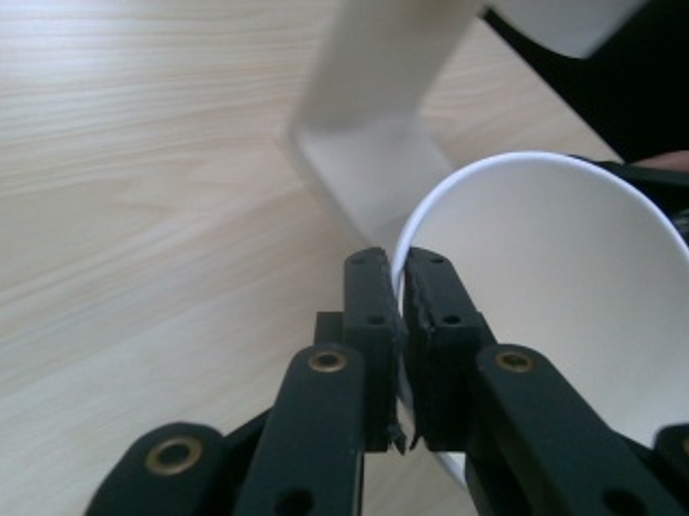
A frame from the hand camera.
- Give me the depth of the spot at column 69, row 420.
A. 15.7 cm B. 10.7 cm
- A
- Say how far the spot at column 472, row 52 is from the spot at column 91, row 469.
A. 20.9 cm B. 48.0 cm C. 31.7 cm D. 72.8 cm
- B
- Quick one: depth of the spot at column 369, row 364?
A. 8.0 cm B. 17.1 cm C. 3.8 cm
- A
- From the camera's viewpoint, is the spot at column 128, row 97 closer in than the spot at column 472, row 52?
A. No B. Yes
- B
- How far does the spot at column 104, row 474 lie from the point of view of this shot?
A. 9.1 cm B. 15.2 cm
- B
